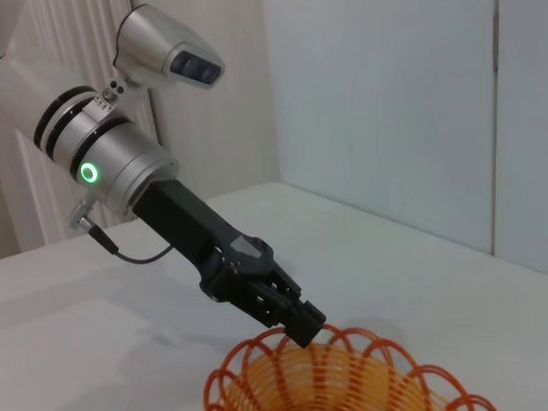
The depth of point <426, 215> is 616 millimeters.
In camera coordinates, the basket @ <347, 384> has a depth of 358 millimeters.
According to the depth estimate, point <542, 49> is 443 millimeters from the camera.
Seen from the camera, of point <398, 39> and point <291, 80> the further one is point <291, 80>.
